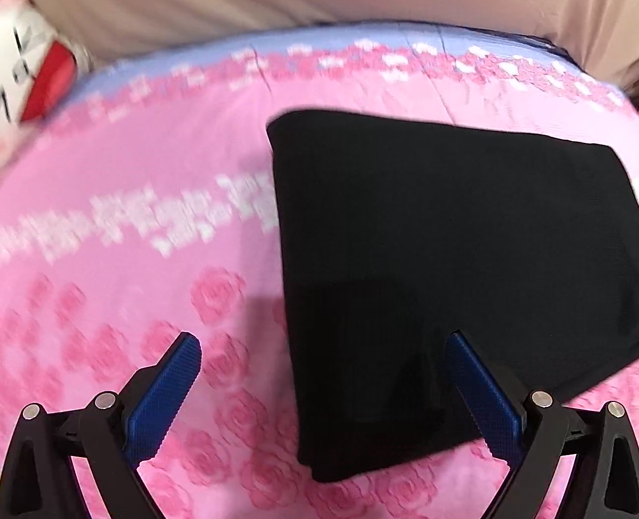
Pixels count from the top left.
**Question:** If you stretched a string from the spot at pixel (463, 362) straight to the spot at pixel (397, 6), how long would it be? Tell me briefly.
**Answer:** Best guess: 51.6 cm.

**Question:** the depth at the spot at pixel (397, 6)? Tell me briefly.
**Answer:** Maybe 35.6 cm.

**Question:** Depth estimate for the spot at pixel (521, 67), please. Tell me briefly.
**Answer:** It's roughly 35.0 cm from the lens.

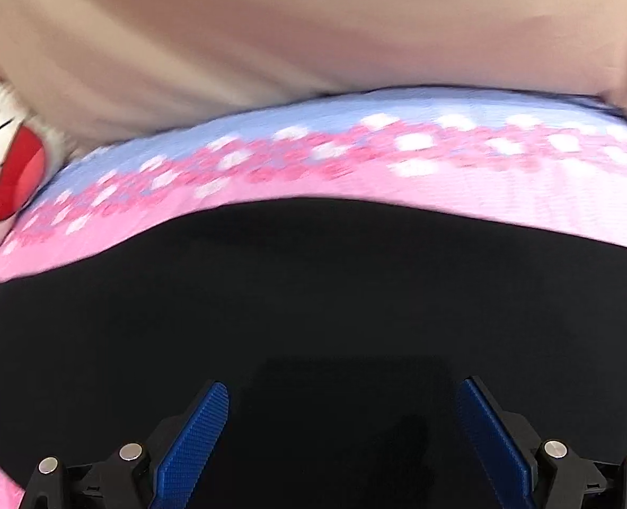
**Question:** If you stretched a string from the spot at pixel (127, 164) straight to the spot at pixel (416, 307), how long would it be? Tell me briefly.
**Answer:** Best guess: 45.1 cm.

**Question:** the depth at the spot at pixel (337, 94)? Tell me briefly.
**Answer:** Maybe 42.7 cm.

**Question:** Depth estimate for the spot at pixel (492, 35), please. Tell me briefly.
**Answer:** It's roughly 28.5 cm from the lens.

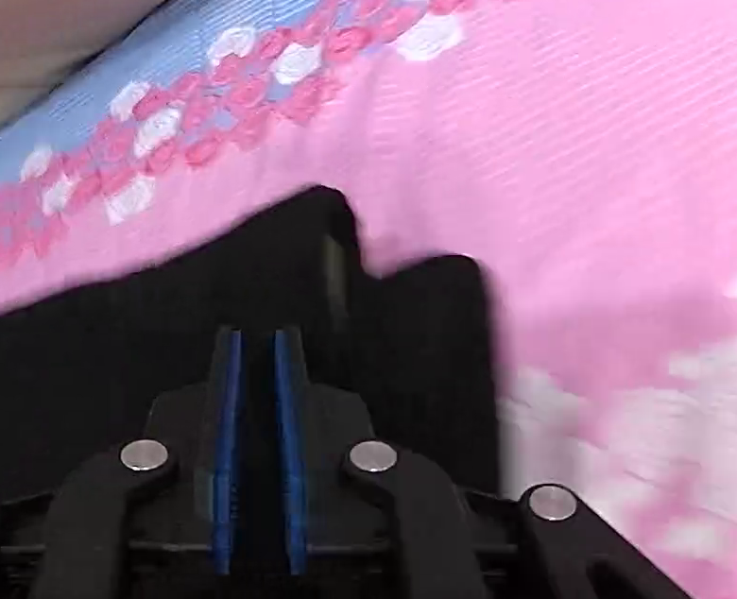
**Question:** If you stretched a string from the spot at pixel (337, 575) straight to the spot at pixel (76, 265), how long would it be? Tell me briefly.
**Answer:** Best guess: 27.5 cm.

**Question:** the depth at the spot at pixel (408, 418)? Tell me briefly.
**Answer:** Maybe 16.4 cm.

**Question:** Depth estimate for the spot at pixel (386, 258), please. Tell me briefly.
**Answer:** It's roughly 20.7 cm from the lens.

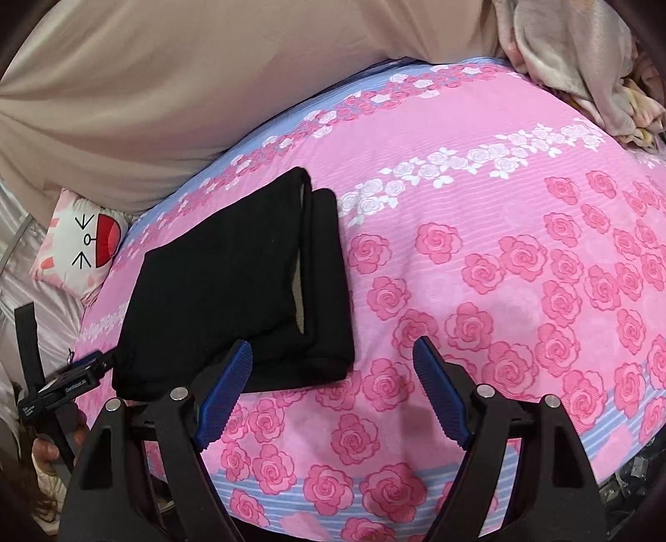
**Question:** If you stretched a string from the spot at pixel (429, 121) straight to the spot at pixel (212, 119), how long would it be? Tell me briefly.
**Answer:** Best guess: 43.5 cm.

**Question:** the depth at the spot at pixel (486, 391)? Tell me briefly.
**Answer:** Maybe 6.7 cm.

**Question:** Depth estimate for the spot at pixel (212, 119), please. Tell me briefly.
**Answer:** It's roughly 43.6 cm from the lens.

